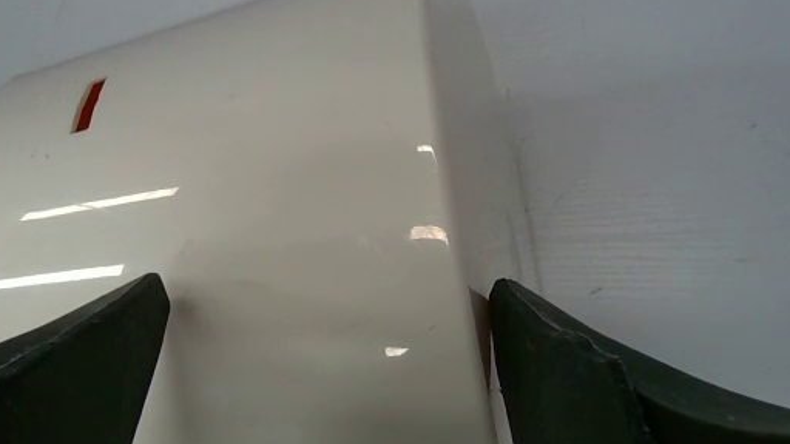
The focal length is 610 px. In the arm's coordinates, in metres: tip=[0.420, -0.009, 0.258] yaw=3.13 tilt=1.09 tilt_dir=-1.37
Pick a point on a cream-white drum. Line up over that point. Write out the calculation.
Cream-white drum: at (292, 153)
Spot straight below the gripper: (326, 290)
Error right in the image ≈ -0.002 m
Error up in the image ≈ 0.032 m
Image right, in the arm's axes = (cos(yaw), sin(yaw)) = (cos(3.13), sin(3.13)) = (-1.000, 0.012)
Image up, in the arm's axes = (-sin(yaw), cos(yaw)) = (-0.012, -1.000)
Move = error right × image right + error up × image up = -0.002 × (-1.000, 0.012) + 0.032 × (-0.012, -1.000) = (0.002, -0.032) m
Target = tip + move = (0.420, -0.009) + (0.002, -0.032) = (0.422, -0.041) m
Distance to move = √(0.002² + (-0.032)²) = 0.032 m
Already lined up (within 0.02 m)? 0.032 ≥ 0.02, so no
